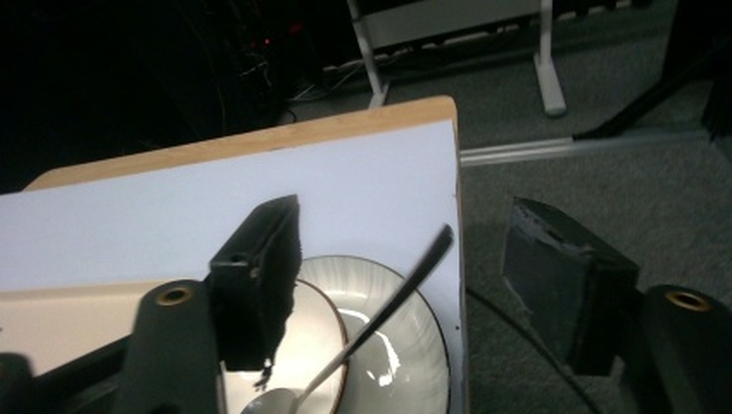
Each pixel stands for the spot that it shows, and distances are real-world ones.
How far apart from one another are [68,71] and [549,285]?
5.763 ft

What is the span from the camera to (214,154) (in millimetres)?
572

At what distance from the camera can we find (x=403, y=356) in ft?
0.773

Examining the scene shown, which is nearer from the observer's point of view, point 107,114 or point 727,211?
point 727,211

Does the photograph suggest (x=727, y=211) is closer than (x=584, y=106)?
Yes

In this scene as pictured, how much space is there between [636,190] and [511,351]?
0.613m

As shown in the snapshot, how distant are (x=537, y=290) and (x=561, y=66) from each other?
6.099 feet

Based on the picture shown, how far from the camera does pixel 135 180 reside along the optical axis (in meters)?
0.551

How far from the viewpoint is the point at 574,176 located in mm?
1165

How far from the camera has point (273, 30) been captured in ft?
6.684

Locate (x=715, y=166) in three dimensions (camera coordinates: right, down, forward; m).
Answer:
(0.988, -0.113, 1.051)

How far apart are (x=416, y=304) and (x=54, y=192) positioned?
649mm

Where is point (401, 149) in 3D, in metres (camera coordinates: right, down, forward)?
(0.040, -0.063, 0.414)

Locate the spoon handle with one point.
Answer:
(406, 282)

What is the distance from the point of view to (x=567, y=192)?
1.128 m

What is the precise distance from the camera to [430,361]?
0.225 metres

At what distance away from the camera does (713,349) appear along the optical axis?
5.1cm

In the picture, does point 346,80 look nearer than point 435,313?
No
